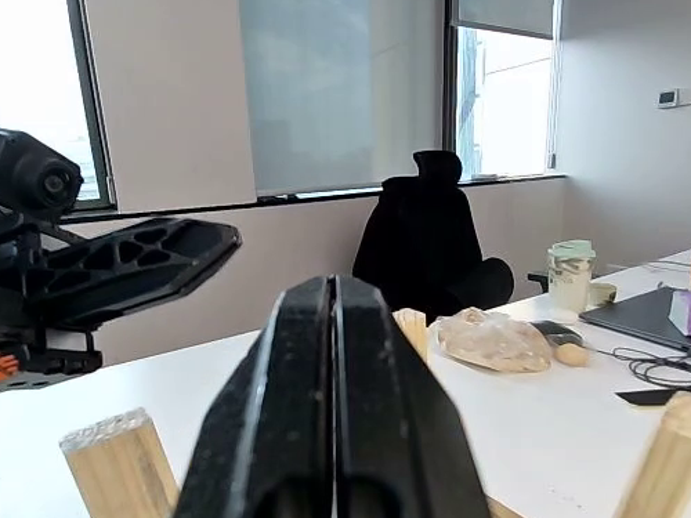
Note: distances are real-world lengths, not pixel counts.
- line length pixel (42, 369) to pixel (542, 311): 87 cm.
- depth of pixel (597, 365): 66 cm.
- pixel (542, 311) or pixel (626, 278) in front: Pixel (542, 311).
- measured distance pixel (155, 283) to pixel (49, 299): 5 cm.
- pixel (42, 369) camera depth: 18 cm.
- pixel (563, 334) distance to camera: 72 cm.
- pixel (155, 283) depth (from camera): 17 cm.
